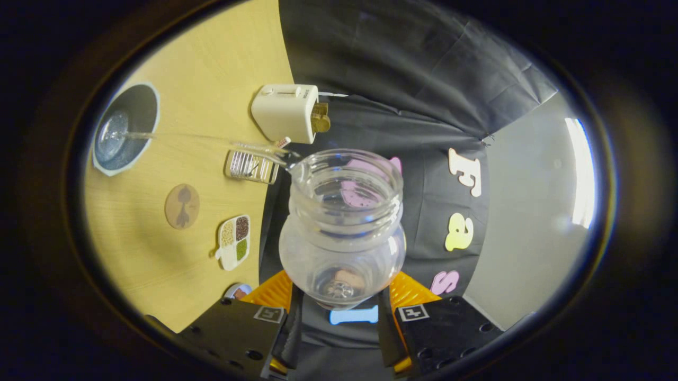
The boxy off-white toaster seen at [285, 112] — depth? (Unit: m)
about 0.360 m

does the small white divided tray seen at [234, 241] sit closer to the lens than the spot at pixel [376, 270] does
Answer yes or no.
no

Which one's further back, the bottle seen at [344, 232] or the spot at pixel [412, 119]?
the spot at pixel [412, 119]

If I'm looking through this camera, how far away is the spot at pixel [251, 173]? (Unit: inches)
about 13.3 in

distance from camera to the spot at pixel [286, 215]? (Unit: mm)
about 731 mm

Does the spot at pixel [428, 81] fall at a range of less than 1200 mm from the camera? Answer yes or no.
yes

